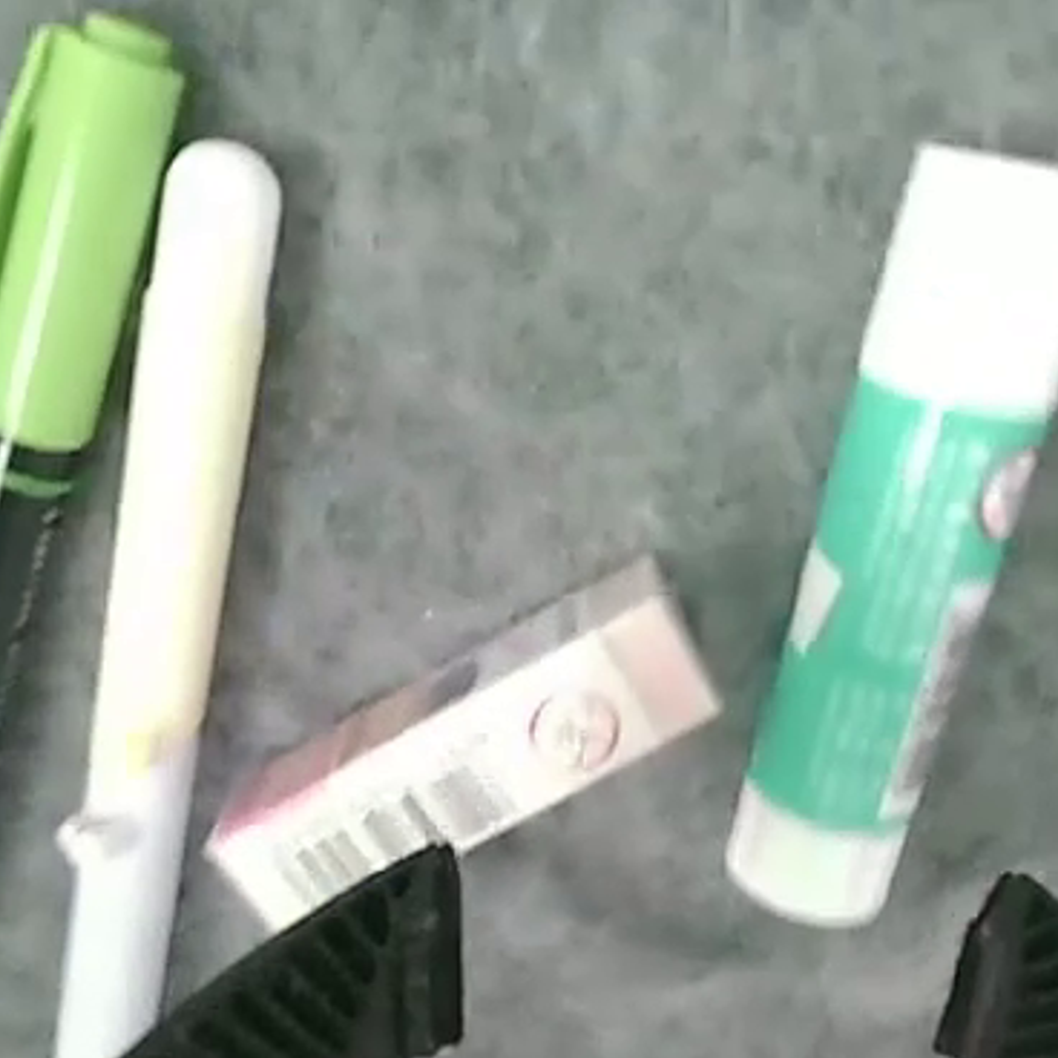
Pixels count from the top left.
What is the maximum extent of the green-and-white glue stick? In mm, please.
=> 87 millimeters
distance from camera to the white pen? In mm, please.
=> 149 millimeters
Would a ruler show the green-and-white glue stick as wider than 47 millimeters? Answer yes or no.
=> no
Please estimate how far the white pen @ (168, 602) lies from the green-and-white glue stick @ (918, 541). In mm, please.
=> 84 millimeters
